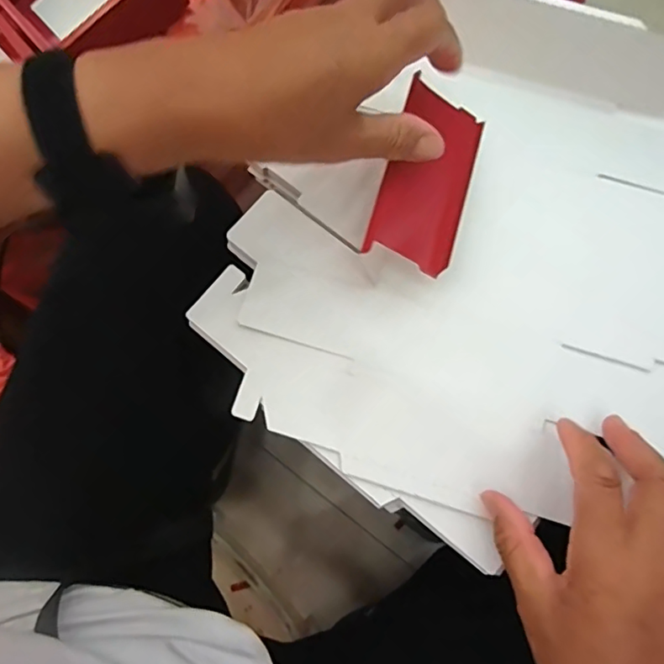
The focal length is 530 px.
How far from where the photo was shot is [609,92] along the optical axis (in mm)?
382

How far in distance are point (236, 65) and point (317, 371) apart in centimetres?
18.5

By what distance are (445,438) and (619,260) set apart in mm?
172

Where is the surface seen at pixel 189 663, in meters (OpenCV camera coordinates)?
(-0.081, 0.188, 0.301)

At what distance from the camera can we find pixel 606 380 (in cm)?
34.5

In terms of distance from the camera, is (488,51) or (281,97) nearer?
(281,97)

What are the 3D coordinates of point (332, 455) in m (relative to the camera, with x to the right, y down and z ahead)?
(0.000, 0.078, 0.334)

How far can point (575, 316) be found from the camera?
1.163 feet

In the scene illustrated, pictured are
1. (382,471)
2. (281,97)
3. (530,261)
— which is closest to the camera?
(281,97)

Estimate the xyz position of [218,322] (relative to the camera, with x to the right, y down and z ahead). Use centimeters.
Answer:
(-7.5, -0.6, 35.3)

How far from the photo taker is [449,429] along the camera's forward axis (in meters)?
0.342

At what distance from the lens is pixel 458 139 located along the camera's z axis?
0.336 m

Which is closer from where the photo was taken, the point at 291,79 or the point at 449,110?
the point at 291,79

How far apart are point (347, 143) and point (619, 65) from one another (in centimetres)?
23.1

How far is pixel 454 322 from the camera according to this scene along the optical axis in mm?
355

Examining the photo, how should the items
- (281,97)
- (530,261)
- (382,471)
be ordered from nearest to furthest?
(281,97) → (382,471) → (530,261)

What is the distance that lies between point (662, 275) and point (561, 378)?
0.102 m

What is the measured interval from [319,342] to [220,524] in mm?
535

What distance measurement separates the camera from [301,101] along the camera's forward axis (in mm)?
249

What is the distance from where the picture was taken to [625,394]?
34.2cm

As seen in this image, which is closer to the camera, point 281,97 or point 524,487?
point 281,97

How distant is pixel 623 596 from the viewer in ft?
0.797

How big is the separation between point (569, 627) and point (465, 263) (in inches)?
8.58
